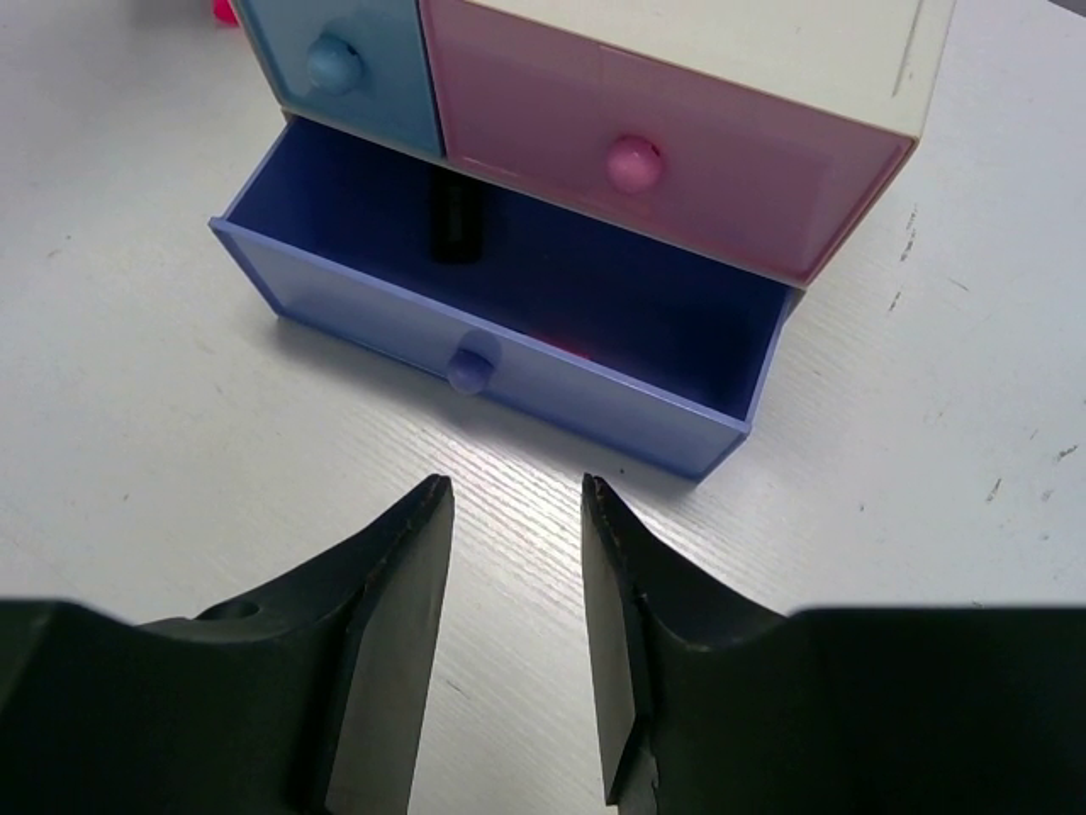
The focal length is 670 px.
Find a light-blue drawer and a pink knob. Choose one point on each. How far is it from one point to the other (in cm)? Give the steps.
Light-blue drawer: at (345, 60), depth ~ 23.2 cm
Pink knob: at (635, 162), depth ~ 21.8 cm
Offset across the image ~ 10.8 cm
Depth offset = 23.2 - 21.8 = 1.4 cm
Total distance = sqrt(offset across the image**2 + depth offset**2) = sqrt(10.8**2 + 1.4**2) = 10.9 cm
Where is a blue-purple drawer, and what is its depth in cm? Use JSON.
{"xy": [616, 335], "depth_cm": 33.1}
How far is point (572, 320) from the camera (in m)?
0.334
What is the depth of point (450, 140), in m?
0.254
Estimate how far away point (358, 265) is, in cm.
34.2
